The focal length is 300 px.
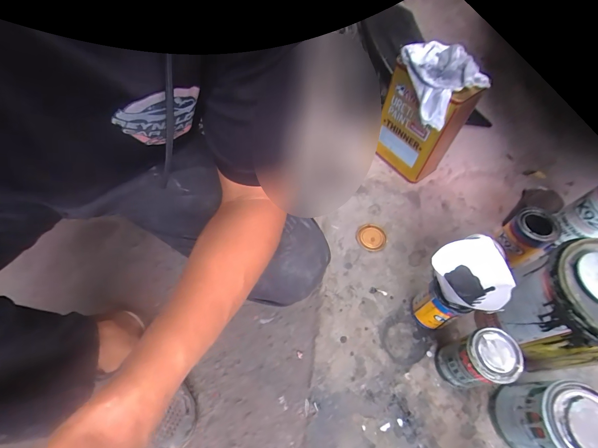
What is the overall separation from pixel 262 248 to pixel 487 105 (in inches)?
39.63

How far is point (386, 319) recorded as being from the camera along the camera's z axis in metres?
0.580

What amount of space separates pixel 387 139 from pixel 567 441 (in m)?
0.609

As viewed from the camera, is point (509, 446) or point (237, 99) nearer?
point (237, 99)

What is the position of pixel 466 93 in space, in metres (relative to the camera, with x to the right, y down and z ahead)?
(0.318, -0.249, 0.575)

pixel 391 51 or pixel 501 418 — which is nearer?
pixel 501 418

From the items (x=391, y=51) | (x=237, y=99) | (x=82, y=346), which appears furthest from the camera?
(x=391, y=51)

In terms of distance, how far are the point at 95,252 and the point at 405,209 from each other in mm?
723

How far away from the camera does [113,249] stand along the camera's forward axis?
0.684 metres

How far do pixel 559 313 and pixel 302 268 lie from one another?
0.348m

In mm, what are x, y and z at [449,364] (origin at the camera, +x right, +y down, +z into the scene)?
(245, 229, 491)

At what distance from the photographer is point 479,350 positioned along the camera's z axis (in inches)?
17.00

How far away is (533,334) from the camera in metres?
0.452

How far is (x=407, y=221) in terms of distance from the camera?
707mm

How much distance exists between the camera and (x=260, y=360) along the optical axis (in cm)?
55.6

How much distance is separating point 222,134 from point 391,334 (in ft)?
1.557

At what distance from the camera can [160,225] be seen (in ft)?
1.449

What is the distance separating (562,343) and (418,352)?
0.692 ft

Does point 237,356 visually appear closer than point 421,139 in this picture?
Yes

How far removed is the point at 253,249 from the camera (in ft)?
0.967

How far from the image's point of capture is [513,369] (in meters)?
0.418

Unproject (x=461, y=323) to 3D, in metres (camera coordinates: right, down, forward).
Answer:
(0.307, 0.187, 0.570)

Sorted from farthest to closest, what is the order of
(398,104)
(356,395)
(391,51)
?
(391,51), (398,104), (356,395)
